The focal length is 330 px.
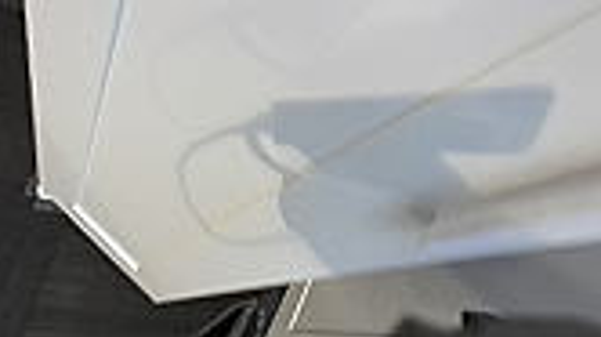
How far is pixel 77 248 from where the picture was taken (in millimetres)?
832

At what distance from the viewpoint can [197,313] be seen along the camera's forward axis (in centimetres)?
94.7

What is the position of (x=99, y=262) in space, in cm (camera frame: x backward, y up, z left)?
(-84.9, -25.2, 53.7)

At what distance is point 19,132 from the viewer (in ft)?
2.783

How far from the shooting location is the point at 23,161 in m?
0.830

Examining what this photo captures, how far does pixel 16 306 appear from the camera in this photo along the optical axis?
0.722m

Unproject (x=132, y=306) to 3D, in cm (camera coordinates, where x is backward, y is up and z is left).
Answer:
(-85.5, -37.2, 45.5)

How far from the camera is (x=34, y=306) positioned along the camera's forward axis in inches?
29.10

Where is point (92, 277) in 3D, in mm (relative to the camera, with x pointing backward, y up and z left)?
(-827, -284, 544)

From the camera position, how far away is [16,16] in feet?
3.103

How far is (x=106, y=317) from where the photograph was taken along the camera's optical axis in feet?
2.669

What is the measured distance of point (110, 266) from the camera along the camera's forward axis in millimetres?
858
